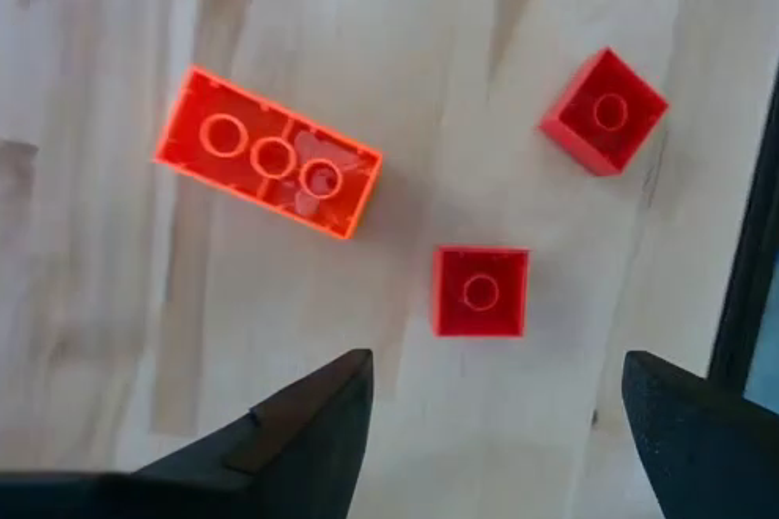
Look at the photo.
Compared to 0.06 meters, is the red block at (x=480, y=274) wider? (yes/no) no
